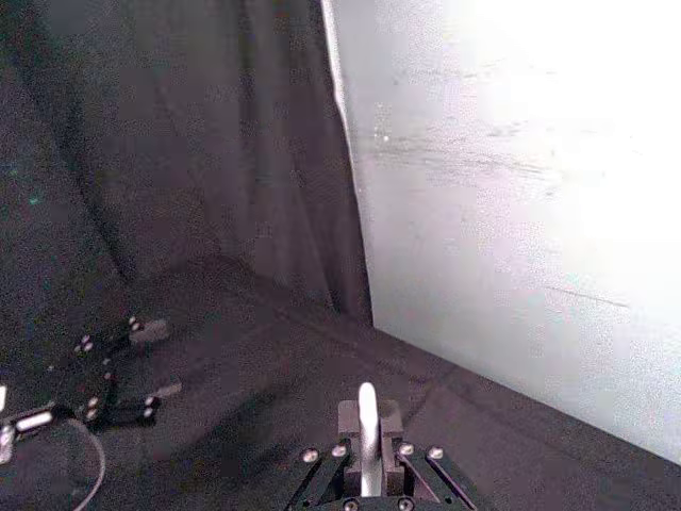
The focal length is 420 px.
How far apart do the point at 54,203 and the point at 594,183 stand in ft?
2.729

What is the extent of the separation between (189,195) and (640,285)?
772 millimetres

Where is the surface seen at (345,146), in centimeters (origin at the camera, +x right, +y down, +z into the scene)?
(1.1, -22.2, 84.9)

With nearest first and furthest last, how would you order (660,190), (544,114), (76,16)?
(660,190) → (544,114) → (76,16)

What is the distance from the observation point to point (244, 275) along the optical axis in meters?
0.762

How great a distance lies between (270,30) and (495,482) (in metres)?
0.767

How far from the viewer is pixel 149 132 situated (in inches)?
29.25

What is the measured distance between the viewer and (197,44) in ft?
2.372

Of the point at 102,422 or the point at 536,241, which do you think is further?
the point at 536,241

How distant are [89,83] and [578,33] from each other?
2.357 ft

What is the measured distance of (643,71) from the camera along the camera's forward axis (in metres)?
0.490

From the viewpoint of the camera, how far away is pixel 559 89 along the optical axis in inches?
22.02

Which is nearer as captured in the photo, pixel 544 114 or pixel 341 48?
pixel 544 114

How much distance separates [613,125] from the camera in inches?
20.95

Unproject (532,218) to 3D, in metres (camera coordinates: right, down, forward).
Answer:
(0.304, -0.059, 0.658)

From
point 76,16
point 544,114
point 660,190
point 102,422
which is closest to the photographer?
point 102,422

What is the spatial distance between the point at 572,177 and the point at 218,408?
1.837ft

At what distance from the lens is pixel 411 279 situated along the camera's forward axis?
90.3 cm

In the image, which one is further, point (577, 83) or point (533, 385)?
point (533, 385)

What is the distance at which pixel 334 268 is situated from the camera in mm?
960

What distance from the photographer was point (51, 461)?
42.6 centimetres

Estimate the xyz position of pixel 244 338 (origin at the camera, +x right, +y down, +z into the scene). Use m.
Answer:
(-0.132, 0.114, 0.581)

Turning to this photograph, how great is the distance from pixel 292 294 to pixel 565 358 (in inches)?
18.88
